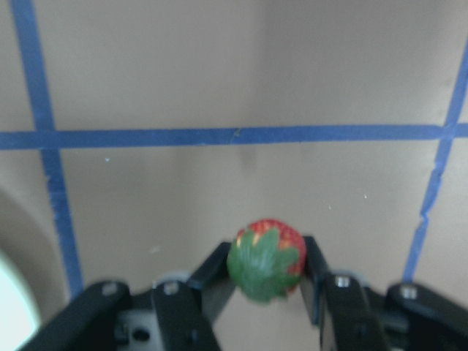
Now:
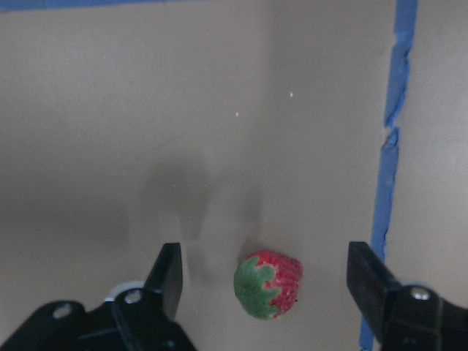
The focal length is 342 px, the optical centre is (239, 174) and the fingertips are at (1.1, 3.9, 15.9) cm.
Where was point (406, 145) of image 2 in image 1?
[432, 229]
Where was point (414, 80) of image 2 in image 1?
[443, 190]
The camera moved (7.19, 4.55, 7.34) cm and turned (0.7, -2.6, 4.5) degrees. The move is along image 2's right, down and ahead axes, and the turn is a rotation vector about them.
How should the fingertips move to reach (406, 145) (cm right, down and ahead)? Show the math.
Same point in image 1: (432, 229)
Lens distortion: small
With the camera's turn undone = (432, 229) rotated by (-0.7, 2.6, -4.5) degrees = (457, 218)
Disparity in y = 218 - 145 = 73 px
Pixels from centre = 218 - 174 = 44 px
Depth = (focal length * move down - pixels from centre * move ahead) / disparity = (342 * 4.55 - 44 * 7.34) / 73 = (1556.1 - 322.96) / 73 = 1233.14 / 73 = 16.9 cm
Right of the camera = (x - centre x) * depth / focal length = (406 - 239) * 16.9 / 342 = 8.3 cm
Down from the camera = (y - centre y) * depth / focal length = (145 - 174) * 16.9 / 342 = -1.4 cm
From the fingertips = (right, down, depth) - fingertips = (8.3, -1.4, 16.9) - (1.1, 3.9, 15.9) = (7.2, -5.3, 1.0) cm
Is that point where the fingertips would close? no
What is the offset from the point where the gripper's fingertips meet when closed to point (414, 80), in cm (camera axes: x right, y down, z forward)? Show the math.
Same point in image 1: (443, 190)
Lens distortion: small
With the camera's turn undone = (443, 190) rotated by (-0.7, 2.6, -4.5) degrees = (466, 178)
Disparity in y = 178 - 80 = 98 px
Pixels from centre = 178 - 174 = 4 px
Depth = (focal length * move down - pixels from centre * move ahead) / disparity = (342 * 4.55 - 4 * 7.34) / 98 = (1556.1 - 29.36) / 98 = 1526.74 / 98 = 15.6 cm
Right of the camera = (x - centre x) * depth / focal length = (414 - 239) * 15.6 / 342 = 8.0 cm
Down from the camera = (y - centre y) * depth / focal length = (80 - 174) * 15.6 / 342 = -4.3 cm
From the fingertips = (right, down, depth) - fingertips = (8.0, -4.3, 15.6) - (1.1, 3.9, 15.9) = (6.9, -8.2, -0.3) cm
Is that point where the fingertips would close? no
